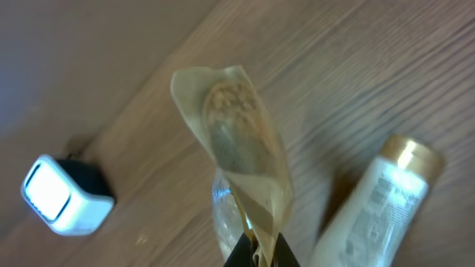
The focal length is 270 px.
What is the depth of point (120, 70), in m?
0.425
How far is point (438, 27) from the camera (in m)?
0.260
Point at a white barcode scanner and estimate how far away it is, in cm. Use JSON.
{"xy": [66, 193], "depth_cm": 42.4}
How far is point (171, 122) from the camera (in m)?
0.423
